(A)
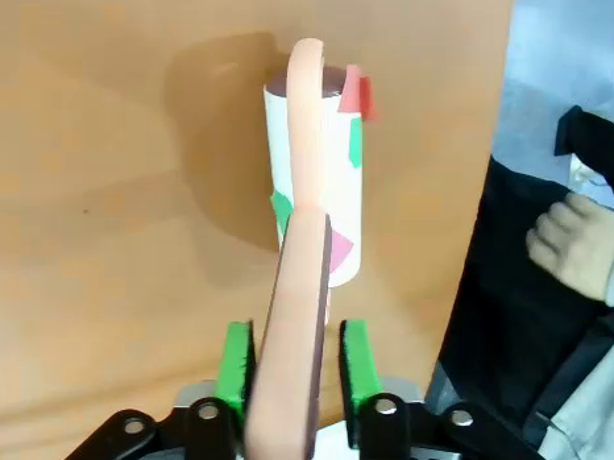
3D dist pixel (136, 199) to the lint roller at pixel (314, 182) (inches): 3.7
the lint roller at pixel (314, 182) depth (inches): 6.5
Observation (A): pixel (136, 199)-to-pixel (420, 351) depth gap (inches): 6.8
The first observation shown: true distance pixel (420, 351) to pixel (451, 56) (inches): 9.5
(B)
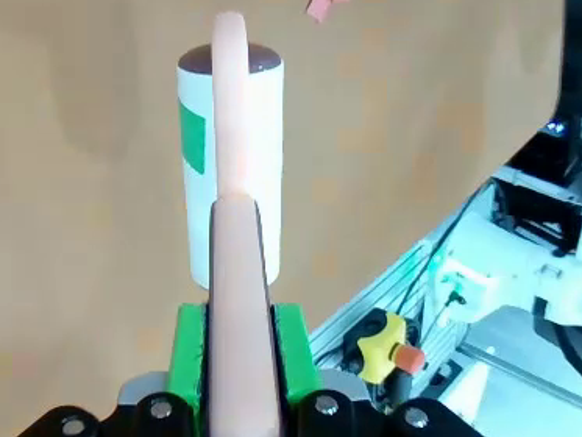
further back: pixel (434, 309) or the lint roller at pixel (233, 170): pixel (434, 309)
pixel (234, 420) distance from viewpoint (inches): 4.5
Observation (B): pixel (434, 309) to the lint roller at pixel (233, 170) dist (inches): 33.0
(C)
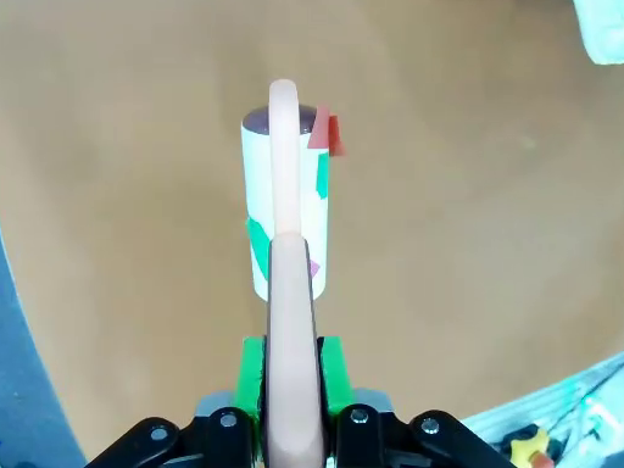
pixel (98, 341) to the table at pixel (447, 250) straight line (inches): 15.4
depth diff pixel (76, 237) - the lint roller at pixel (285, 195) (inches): 8.4
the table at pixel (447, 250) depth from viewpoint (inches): 18.9
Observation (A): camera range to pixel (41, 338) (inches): 8.7
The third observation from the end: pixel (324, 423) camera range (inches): 14.8
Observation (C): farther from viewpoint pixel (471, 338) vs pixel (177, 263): pixel (471, 338)
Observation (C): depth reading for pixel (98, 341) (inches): 16.3
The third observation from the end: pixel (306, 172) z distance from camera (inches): 6.4
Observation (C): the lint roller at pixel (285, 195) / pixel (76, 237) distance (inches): 11.9
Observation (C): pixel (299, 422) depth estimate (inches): 4.4
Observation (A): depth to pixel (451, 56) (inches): 10.0
